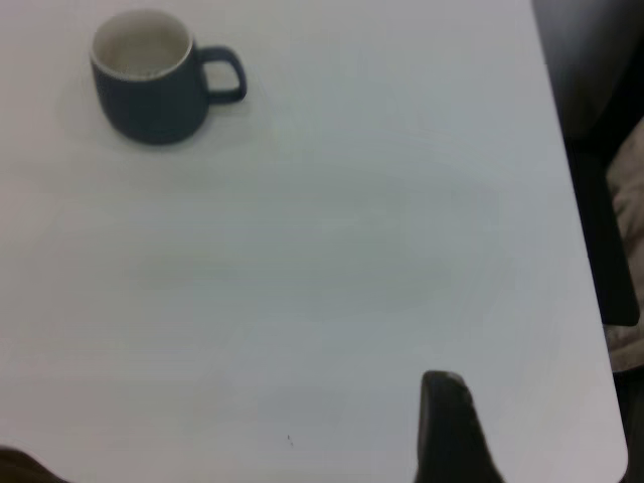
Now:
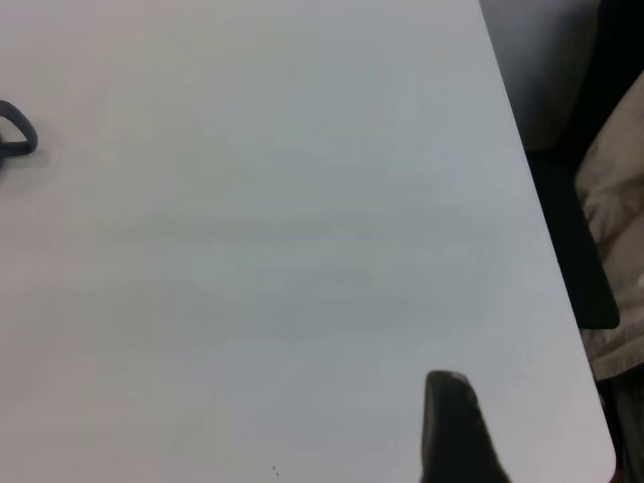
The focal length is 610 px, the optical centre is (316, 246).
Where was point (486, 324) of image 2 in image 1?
[510, 314]
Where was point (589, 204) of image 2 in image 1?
[618, 199]
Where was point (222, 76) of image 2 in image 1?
[261, 40]
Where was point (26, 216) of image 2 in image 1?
[57, 169]
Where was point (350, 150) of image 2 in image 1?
[386, 126]
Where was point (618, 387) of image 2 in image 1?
[629, 384]
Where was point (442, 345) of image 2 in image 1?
[464, 332]
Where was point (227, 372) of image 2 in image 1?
[249, 341]
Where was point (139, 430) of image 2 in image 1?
[159, 390]
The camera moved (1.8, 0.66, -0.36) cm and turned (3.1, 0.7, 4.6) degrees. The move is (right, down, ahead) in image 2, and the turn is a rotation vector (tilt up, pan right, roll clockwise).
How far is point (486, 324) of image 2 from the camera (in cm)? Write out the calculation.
Same point in image 1: (510, 314)
Lens distortion: small
Without the rotation = (510, 314) rotated by (-3.1, -0.7, -4.6) degrees = (509, 332)
Disparity in x = 509 - 486 = 23 px
Pixels from centre = 509 - 316 = 193 px
Depth = (focal length · move right - pixels from centre · move ahead) / disparity = (610 · 1.8 - 193 · (-0.36)) / 23 = (1098 - (-69.48)) / 23 = 1167.48 / 23 = 50.8 cm
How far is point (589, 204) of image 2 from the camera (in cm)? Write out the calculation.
Same point in image 1: (618, 199)
Lens distortion: small
Without the rotation = (618, 199) rotated by (-3.1, -0.7, -4.6) degrees = (604, 209)
Disparity in x = 604 - 589 = 15 px
Pixels from centre = 604 - 316 = 288 px
Depth = (focal length · move right - pixels from centre · move ahead) / disparity = (610 · 1.8 - 288 · (-0.36)) / 15 = (1098 - (-103.68)) / 15 = 1201.68 / 15 = 80.1 cm
